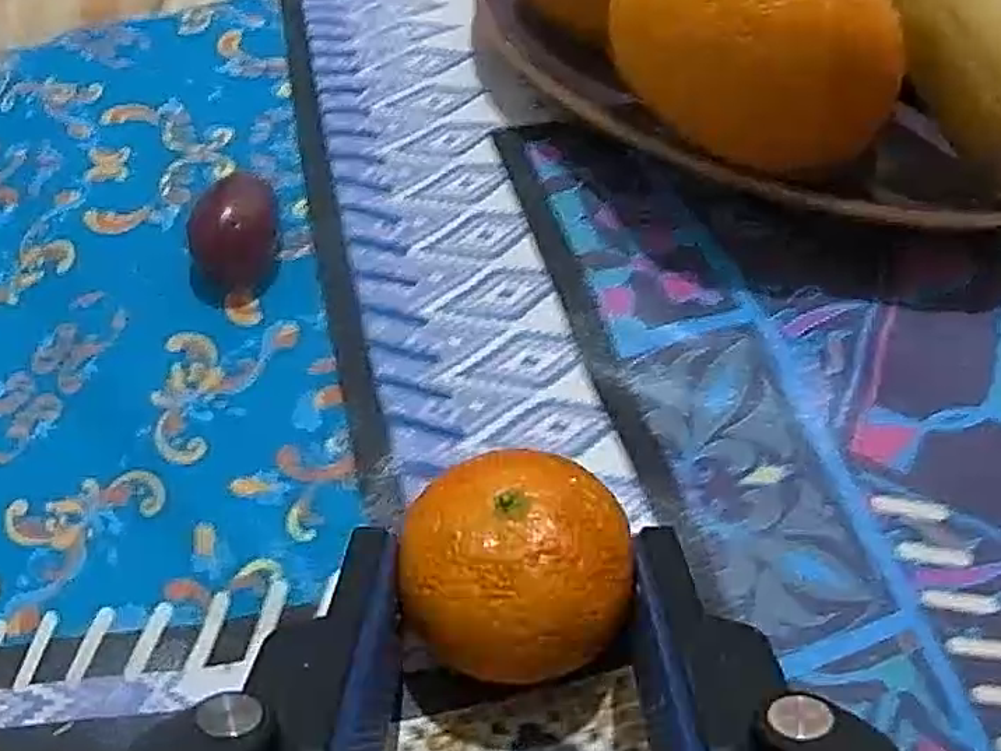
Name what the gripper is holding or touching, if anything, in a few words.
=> An orange citrus fruit
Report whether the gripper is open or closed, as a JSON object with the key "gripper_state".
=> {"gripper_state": "open"}
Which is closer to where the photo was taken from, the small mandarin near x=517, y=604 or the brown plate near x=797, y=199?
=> the small mandarin
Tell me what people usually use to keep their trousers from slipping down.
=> A belt
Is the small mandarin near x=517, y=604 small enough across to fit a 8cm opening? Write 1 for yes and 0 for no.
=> 1
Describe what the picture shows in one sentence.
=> A black gripper has an orange citrus fruit between its jaws above a colourful patterned cloth, with a small dark red fruit to the left and a brown dish of fruit at the upper right.
